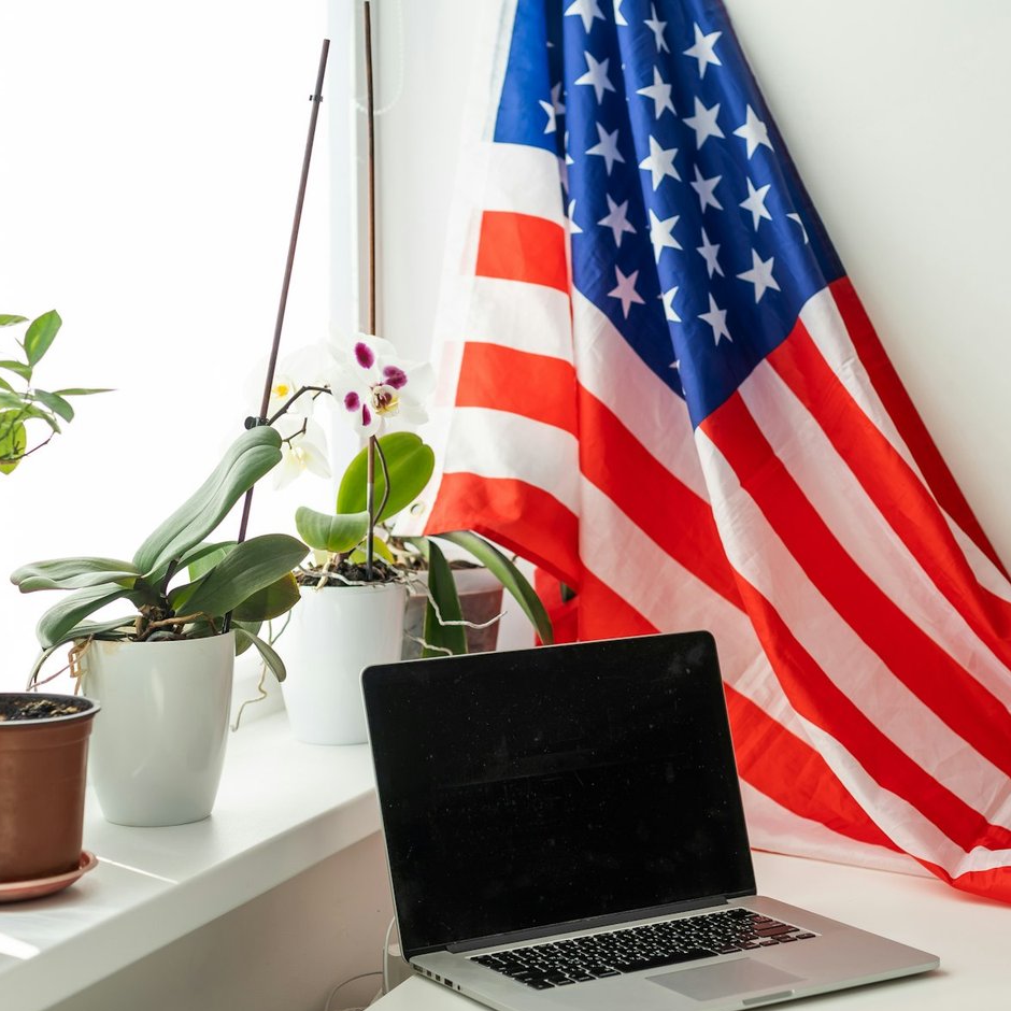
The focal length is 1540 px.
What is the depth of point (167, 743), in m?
1.134
